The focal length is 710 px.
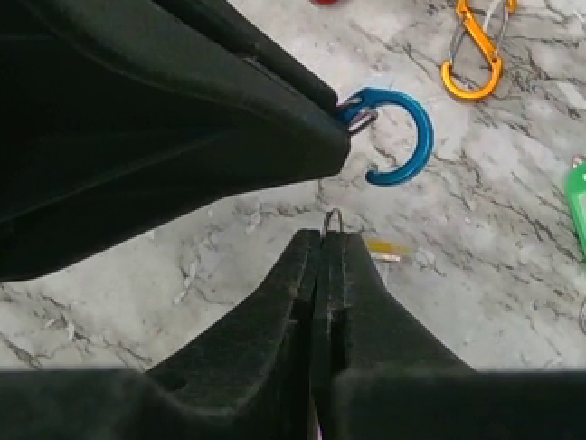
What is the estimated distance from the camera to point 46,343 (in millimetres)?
297

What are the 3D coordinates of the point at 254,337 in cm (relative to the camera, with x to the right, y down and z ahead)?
(-0.5, 1.4, 9.1)

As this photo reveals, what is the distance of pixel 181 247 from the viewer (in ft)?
0.944

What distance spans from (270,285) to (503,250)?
6.55 inches

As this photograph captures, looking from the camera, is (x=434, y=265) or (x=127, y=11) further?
(x=434, y=265)

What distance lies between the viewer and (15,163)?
12.5 centimetres

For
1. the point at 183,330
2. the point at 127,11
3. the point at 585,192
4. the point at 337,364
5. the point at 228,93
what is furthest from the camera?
the point at 183,330

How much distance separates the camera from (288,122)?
0.468 feet

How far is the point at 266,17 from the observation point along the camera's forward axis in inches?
11.43

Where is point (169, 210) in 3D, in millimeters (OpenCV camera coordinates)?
(-26, -2, 153)

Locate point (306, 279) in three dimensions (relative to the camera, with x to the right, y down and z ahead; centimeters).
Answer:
(0.2, 0.9, 11.4)

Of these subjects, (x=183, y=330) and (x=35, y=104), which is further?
(x=183, y=330)

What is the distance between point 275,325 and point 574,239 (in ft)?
0.618

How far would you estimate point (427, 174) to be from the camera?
0.877ft

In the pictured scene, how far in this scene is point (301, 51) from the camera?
0.285 metres

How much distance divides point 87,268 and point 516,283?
0.551ft

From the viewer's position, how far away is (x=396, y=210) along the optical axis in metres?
0.269

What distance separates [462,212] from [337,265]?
0.501ft

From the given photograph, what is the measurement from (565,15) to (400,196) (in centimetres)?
9.5

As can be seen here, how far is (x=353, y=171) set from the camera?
0.274m

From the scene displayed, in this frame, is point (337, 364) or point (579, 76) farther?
point (579, 76)

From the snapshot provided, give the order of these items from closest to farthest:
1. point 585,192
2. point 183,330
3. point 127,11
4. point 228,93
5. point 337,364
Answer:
point 337,364
point 127,11
point 228,93
point 585,192
point 183,330

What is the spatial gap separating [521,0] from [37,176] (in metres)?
0.208
